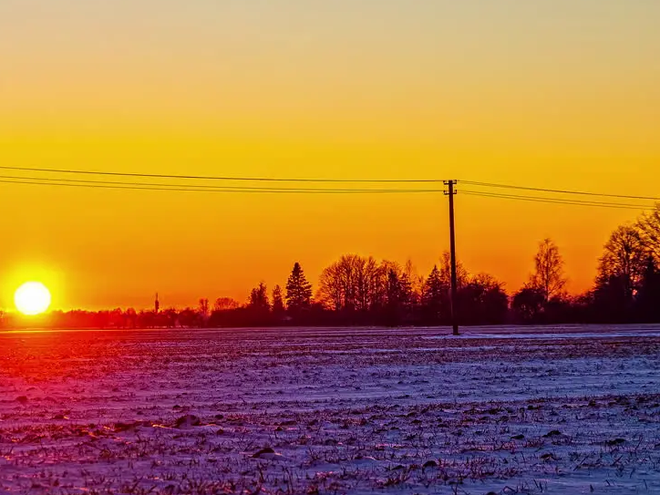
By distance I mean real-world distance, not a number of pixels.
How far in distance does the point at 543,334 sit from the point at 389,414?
5366 cm

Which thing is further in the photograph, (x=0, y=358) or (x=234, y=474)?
(x=0, y=358)

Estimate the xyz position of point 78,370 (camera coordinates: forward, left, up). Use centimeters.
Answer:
(3205, 883, -433)

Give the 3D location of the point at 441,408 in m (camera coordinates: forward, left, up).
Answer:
(19.71, -2.33, -3.39)

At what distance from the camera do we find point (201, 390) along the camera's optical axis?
2422 cm

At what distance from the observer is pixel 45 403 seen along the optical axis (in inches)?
809

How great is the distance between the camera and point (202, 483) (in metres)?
10.7

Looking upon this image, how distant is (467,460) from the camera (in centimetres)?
1269

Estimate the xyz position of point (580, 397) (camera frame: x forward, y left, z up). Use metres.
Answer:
(22.29, -5.86, -3.54)

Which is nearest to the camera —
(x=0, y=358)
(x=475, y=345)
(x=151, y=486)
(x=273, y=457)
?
(x=151, y=486)

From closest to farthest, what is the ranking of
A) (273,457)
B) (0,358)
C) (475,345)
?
(273,457), (0,358), (475,345)

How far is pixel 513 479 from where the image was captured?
1139 cm

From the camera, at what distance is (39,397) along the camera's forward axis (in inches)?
868

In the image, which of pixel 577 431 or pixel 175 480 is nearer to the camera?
pixel 175 480

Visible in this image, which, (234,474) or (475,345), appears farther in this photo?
(475,345)

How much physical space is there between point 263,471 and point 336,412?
7.35m

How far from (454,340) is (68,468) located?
49254 mm

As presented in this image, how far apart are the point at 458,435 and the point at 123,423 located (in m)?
6.04

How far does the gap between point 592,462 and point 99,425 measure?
8.58 m

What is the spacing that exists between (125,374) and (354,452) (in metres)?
18.3

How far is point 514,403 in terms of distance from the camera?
21.0m

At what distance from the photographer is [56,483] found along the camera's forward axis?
1068 cm

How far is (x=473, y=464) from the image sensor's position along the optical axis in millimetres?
12360
